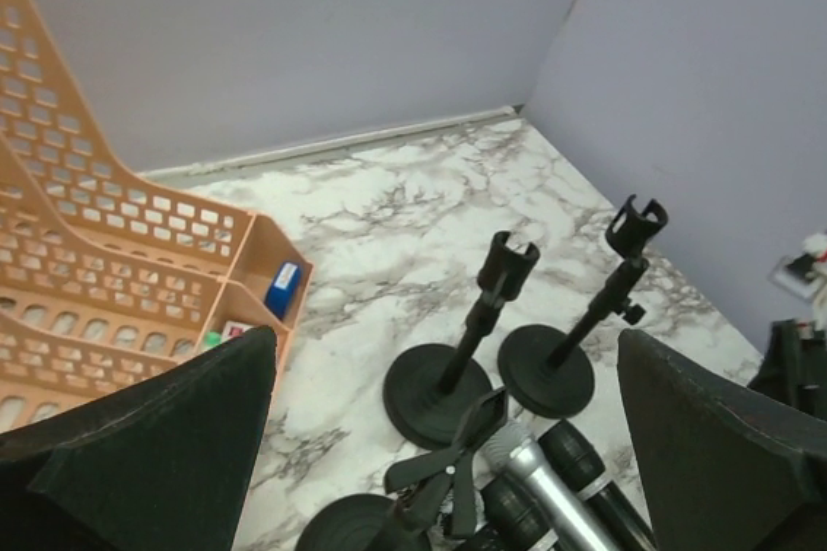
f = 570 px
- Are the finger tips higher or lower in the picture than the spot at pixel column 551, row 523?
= Higher
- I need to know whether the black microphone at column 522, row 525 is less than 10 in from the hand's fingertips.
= No
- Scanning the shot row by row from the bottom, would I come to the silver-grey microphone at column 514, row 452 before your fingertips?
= Yes
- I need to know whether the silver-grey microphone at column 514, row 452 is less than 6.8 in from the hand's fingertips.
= No
